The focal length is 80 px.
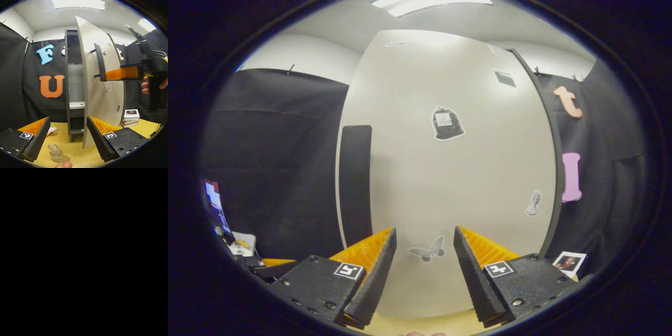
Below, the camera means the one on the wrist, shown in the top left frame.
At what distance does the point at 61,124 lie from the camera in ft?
2.18

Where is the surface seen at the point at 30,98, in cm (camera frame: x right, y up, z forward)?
(-63.5, -19.9, 70.9)

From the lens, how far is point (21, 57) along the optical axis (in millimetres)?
625

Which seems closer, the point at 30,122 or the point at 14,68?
the point at 14,68

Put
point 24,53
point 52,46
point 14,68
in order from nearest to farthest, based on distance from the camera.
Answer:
1. point 14,68
2. point 24,53
3. point 52,46

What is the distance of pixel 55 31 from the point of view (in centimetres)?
97.9

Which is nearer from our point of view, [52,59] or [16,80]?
[16,80]

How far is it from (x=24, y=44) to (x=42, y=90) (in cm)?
78.0

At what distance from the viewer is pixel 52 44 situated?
0.84 meters

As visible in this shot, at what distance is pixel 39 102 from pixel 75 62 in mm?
651

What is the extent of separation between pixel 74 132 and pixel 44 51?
3.429ft

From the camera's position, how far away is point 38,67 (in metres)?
0.77

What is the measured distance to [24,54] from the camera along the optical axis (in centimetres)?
66.1

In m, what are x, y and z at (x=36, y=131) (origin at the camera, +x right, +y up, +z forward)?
(-0.060, -0.076, 0.066)

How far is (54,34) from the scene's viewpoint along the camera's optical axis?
972mm

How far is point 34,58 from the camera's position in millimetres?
759

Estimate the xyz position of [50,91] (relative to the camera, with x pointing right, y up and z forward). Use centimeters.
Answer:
(-37.8, -10.1, 77.7)

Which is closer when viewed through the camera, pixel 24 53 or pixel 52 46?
pixel 24 53

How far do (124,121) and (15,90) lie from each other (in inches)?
45.40

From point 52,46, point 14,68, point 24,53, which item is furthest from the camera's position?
point 52,46

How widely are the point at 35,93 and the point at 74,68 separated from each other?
0.56 m

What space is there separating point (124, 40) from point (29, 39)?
1.71 m

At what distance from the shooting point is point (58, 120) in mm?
788
